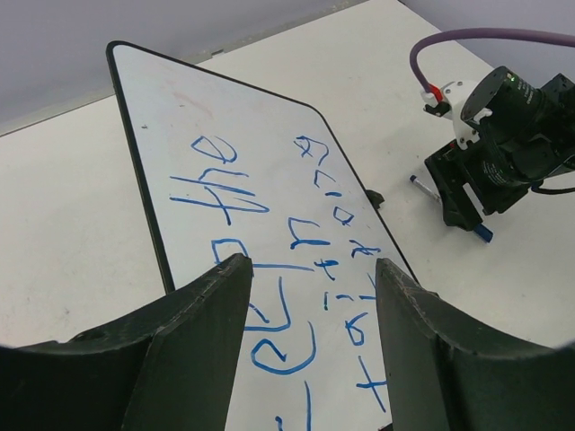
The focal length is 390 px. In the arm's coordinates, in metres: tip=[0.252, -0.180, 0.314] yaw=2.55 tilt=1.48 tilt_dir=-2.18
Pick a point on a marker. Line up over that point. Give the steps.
Marker: at (483, 233)
Where the gripper would land: (284, 363)
Gap right in the picture ≈ 0.264 m
Gap up in the picture ≈ 0.213 m
Picture right, in the arm's axes = (cos(yaw), sin(yaw)) = (cos(2.55), sin(2.55)) = (-0.830, 0.558)
Picture up, in the arm's axes = (-sin(yaw), cos(yaw)) = (-0.558, -0.830)
Move = gap right × picture right + gap up × picture up = 0.264 × (-0.830, 0.558) + 0.213 × (-0.558, -0.830) = (-0.338, -0.029) m
Goal = tip + move = (0.252, -0.180) + (-0.338, -0.029) = (-0.086, -0.209) m
Length of the move = √((-0.338)² + (-0.029)²) = 0.339 m
Lined up already (within 0.02 m)? 0.339 ≥ 0.02, so no
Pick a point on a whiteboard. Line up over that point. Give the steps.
Whiteboard: at (251, 184)
Where the gripper would land: (284, 363)
Gap right in the picture ≈ -0.043 m
Gap up in the picture ≈ 0.168 m
Picture right, in the arm's axes = (cos(yaw), sin(yaw)) = (cos(2.55), sin(2.55)) = (-0.830, 0.558)
Picture up, in the arm's axes = (-sin(yaw), cos(yaw)) = (-0.558, -0.830)
Move = gap right × picture right + gap up × picture up = -0.043 × (-0.830, 0.558) + 0.168 × (-0.558, -0.830) = (-0.058, -0.163) m
Goal = tip + move = (0.252, -0.180) + (-0.058, -0.163) = (0.194, -0.343) m
Length of the move = √((-0.058)² + (-0.163)²) = 0.173 m
Lined up already (within 0.02 m)? 0.173 ≥ 0.02, so no
